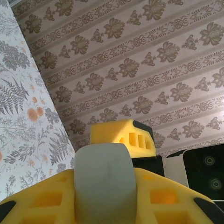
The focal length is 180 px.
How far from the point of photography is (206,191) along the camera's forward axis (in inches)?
5.88

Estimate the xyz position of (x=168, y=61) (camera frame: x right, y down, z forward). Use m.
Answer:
(0.186, -0.166, 0.611)

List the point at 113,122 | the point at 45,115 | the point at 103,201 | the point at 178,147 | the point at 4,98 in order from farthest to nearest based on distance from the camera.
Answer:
the point at 178,147 > the point at 45,115 > the point at 4,98 > the point at 113,122 > the point at 103,201

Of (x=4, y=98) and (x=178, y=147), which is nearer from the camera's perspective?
(x=4, y=98)

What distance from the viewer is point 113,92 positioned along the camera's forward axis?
666 mm

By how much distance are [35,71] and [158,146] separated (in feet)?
1.701

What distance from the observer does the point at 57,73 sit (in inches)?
26.91

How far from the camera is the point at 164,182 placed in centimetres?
7.5

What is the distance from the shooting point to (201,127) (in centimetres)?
64.9

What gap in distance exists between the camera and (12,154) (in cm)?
41.1

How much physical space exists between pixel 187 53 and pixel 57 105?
1.655 ft

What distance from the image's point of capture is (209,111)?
631mm

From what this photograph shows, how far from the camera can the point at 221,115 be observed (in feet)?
2.058

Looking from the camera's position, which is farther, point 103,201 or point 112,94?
point 112,94

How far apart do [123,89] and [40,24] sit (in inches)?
15.26

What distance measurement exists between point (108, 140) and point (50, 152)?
48.5 centimetres

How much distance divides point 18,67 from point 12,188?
0.342 meters

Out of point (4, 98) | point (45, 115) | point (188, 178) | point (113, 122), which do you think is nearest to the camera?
point (113, 122)

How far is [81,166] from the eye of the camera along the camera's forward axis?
7.5 cm

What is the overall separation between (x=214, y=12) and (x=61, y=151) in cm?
64.2

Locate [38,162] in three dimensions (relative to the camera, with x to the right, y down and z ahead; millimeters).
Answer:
(-201, 138, 486)

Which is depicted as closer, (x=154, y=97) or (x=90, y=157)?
(x=90, y=157)

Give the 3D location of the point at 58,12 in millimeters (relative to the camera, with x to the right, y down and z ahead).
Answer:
(-191, -350, 627)
